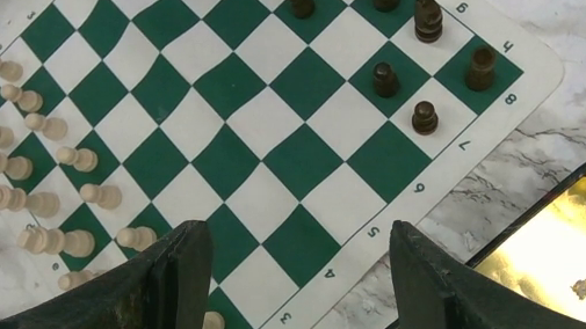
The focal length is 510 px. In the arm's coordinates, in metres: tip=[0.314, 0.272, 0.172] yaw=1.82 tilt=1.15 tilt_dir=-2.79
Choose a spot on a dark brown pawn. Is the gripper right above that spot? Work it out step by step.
Dark brown pawn: pixel (301, 2)
Spot straight below the gripper: (368, 266)
Offset right in the picture ≈ -0.036 m
Offset up in the picture ≈ 0.167 m
Picture right, in the arm's axes = (cos(yaw), sin(yaw)) = (cos(1.82), sin(1.82)) = (-0.247, 0.969)
Picture up, in the arm's axes = (-sin(yaw), cos(yaw)) = (-0.969, -0.247)
Move = offset right * picture right + offset up * picture up = -0.036 * (-0.247, 0.969) + 0.167 * (-0.969, -0.247) = (-0.153, -0.076) m
New position = tip + move = (0.314, 0.272) + (-0.153, -0.076) = (0.161, 0.196) m
Length of the move = sqrt((-0.153)^2 + (-0.076)^2) = 0.171 m
Lined up (within 0.02 m)? 0.171 >= 0.02, so no
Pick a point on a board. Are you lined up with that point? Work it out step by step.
Board: pixel (212, 93)
Spot straight below the gripper: (368, 266)
Offset right in the picture ≈ -0.100 m
Offset up in the picture ≈ 0.116 m
Picture right, in the arm's axes = (cos(yaw), sin(yaw)) = (cos(1.82), sin(1.82)) = (-0.247, 0.969)
Picture up, in the arm's axes = (-sin(yaw), cos(yaw)) = (-0.969, -0.247)
Move = offset right * picture right + offset up * picture up = -0.100 * (-0.247, 0.969) + 0.116 * (-0.969, -0.247) = (-0.088, -0.126) m
New position = tip + move = (0.314, 0.272) + (-0.088, -0.126) = (0.226, 0.146) m
Length of the move = sqrt((-0.088)^2 + (-0.126)^2) = 0.154 m
Lined up (within 0.02 m)? 0.154 >= 0.02, so no
